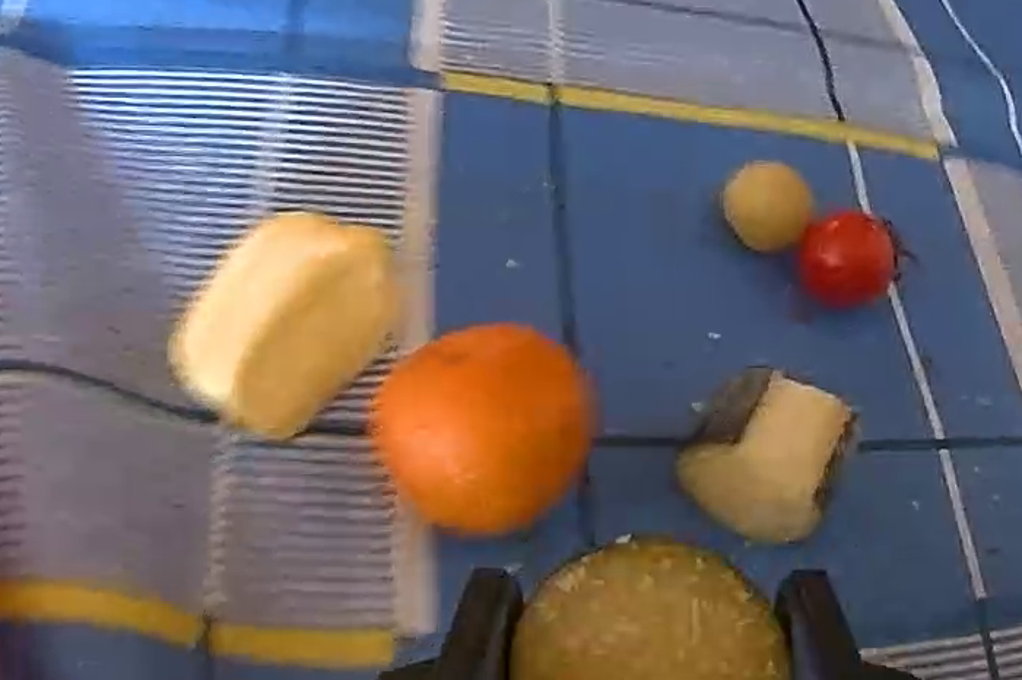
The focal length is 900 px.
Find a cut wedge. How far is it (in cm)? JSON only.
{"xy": [770, 454], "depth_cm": 17.8}
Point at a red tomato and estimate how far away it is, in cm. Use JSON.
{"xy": [846, 257], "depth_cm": 22.9}
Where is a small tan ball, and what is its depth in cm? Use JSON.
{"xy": [765, 206], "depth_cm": 23.4}
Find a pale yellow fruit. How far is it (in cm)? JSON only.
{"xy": [283, 342], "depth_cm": 16.8}
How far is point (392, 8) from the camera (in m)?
0.25
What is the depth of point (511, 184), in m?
0.23
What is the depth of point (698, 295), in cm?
23.0
